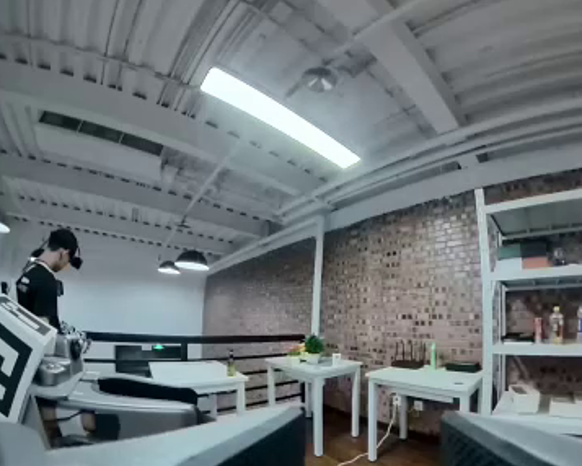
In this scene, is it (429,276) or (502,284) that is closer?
(502,284)

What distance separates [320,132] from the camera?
5.359 ft

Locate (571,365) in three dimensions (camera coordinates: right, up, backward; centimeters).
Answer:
(180.2, -81.3, -76.1)

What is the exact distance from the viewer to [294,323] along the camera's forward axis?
10.701 feet

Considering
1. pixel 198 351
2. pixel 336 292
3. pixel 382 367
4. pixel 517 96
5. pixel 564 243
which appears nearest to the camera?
pixel 564 243

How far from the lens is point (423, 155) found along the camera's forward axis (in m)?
1.994

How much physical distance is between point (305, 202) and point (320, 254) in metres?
0.701

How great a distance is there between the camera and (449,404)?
1.385 metres

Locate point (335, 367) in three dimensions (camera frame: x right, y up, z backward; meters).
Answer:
(0.318, -1.111, -1.831)

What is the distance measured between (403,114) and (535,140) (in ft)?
3.817

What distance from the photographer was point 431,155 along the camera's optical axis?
6.144ft

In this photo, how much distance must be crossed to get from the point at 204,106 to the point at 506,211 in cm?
251.3

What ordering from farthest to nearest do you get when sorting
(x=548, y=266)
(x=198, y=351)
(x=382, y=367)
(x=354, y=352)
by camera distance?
1. (x=198, y=351)
2. (x=354, y=352)
3. (x=382, y=367)
4. (x=548, y=266)

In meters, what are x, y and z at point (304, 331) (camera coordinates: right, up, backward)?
(0.125, -1.264, -3.053)

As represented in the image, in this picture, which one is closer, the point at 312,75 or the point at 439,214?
the point at 312,75

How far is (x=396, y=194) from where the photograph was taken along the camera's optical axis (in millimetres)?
2470

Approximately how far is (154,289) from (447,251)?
19.900 feet

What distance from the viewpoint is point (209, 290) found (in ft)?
21.057

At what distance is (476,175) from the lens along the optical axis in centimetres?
179.1

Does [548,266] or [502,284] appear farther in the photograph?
[502,284]

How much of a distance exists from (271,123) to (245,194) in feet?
6.254

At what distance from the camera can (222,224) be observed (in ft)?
13.563

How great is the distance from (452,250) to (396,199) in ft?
2.804
